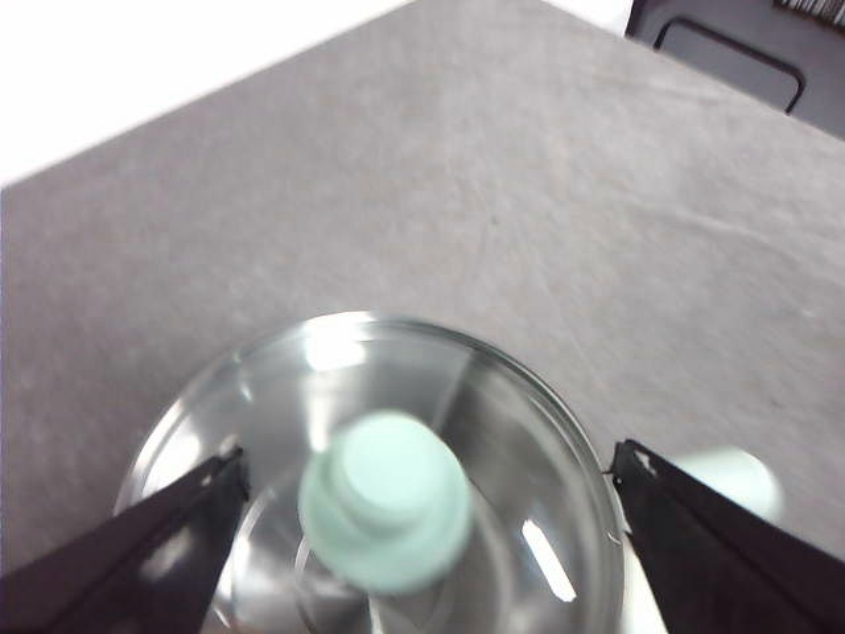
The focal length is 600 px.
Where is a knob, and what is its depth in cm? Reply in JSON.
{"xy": [386, 497], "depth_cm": 15.3}
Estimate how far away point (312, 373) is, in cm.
21.6
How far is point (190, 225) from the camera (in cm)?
45.2
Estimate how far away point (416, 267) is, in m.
0.456
